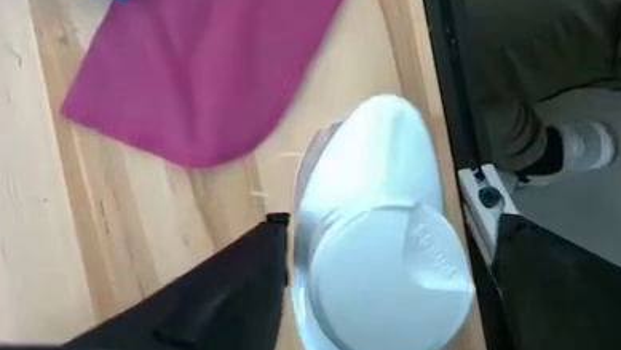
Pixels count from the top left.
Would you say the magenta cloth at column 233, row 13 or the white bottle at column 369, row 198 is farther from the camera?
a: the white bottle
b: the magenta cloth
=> b
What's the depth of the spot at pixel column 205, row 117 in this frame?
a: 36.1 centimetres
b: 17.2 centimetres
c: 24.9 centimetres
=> c
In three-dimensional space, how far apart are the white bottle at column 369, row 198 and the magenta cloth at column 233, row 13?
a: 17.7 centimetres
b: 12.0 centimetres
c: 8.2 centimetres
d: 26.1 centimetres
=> a
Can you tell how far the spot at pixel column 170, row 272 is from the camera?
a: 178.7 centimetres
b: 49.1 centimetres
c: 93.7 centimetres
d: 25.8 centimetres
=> d
